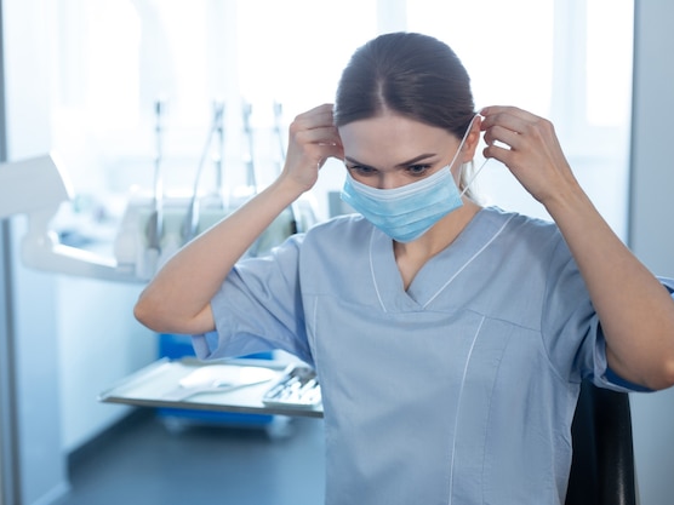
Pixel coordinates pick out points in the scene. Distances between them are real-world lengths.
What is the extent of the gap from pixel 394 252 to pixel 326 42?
130 centimetres

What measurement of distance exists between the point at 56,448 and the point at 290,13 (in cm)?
166

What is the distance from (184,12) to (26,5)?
54 centimetres

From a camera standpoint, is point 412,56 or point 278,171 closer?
point 412,56

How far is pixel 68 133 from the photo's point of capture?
2.44 meters

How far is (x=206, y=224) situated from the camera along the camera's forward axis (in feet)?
4.82

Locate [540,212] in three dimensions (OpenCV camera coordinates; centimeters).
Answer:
(59, -12, 196)

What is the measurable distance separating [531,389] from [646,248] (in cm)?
96

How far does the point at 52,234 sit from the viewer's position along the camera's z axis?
1.52 meters

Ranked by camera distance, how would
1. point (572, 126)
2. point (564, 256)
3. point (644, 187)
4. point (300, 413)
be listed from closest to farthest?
1. point (564, 256)
2. point (300, 413)
3. point (644, 187)
4. point (572, 126)

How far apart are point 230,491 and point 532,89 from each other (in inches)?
65.2

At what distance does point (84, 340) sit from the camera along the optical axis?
246 centimetres

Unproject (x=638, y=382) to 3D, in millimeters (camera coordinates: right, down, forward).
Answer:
(358, 154, 801)

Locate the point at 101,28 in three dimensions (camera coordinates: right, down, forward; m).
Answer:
(-0.90, -0.86, 2.54)

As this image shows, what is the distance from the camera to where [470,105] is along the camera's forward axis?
975 millimetres

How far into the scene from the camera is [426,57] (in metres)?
0.94

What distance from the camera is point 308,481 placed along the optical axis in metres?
2.38

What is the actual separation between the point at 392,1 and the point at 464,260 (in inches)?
52.4

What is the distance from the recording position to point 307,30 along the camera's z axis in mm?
2214

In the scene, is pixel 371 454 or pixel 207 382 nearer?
pixel 371 454

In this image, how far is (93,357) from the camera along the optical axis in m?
2.53

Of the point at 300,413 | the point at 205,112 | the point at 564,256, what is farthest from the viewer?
the point at 205,112

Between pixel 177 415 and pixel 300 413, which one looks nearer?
pixel 300 413
